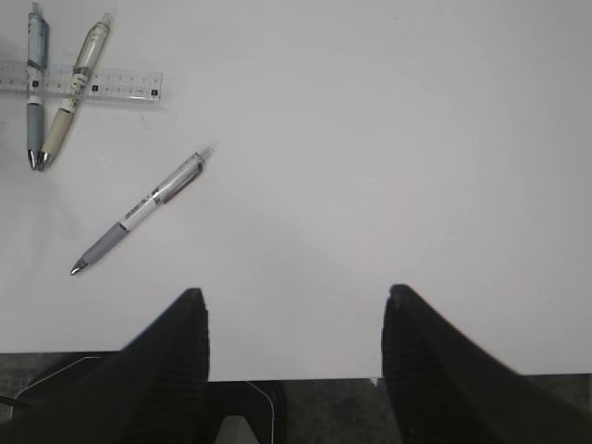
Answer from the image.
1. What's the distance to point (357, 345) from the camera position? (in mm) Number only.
367
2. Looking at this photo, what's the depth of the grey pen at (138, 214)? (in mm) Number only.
371
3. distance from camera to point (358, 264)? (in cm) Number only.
37.7
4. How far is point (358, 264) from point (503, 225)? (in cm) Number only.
12.7
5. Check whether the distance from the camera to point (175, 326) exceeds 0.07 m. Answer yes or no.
Yes.
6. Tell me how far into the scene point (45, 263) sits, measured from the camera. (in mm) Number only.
373
